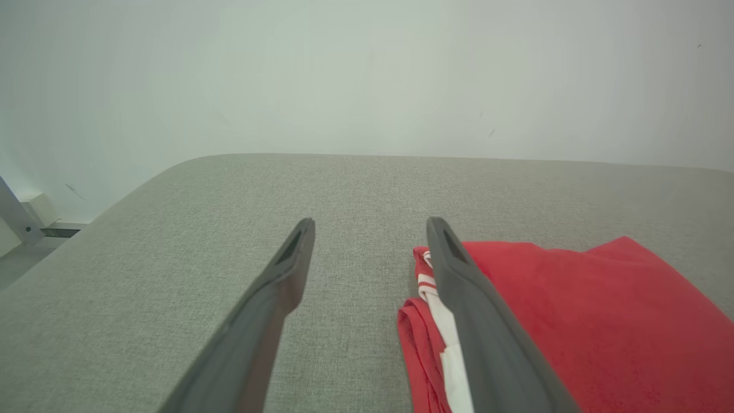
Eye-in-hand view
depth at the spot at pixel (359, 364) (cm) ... 17.5
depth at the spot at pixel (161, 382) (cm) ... 16.5
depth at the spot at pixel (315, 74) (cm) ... 56.2
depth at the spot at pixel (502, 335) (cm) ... 6.3
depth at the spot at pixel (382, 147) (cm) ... 63.8
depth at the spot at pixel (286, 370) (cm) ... 17.2
